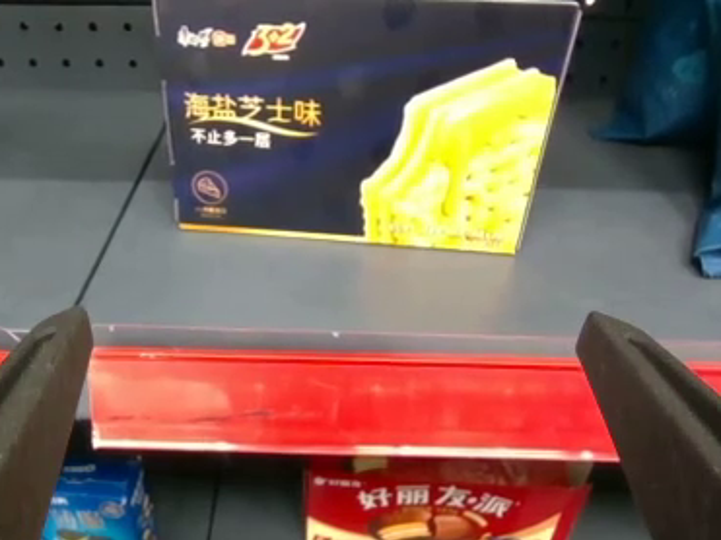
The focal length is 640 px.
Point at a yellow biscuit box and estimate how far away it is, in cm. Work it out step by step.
Pixel: (360, 107)
Edges: (168, 127), (549, 127)
Span in pixels = 549 - 168 = 381 px
Actual span ≈ 18.4 cm
Distance = focal length · actual span / span in pixels = 640 · 18.4 / 381 = 30.9 cm
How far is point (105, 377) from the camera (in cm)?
24.9
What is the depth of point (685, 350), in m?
0.258
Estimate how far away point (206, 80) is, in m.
0.293
